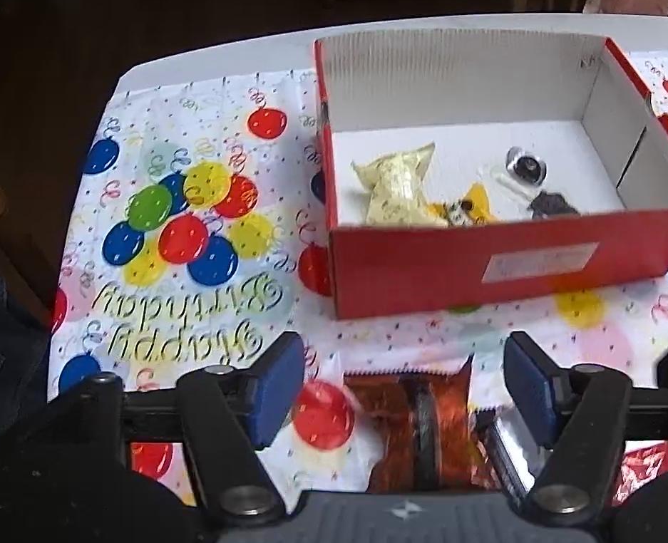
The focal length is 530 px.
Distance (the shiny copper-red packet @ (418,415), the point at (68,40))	234.0 centimeters
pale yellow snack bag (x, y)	(393,194)
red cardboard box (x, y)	(525,265)
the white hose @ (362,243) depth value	White hose not found
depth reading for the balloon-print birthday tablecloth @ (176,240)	43.7 centimeters
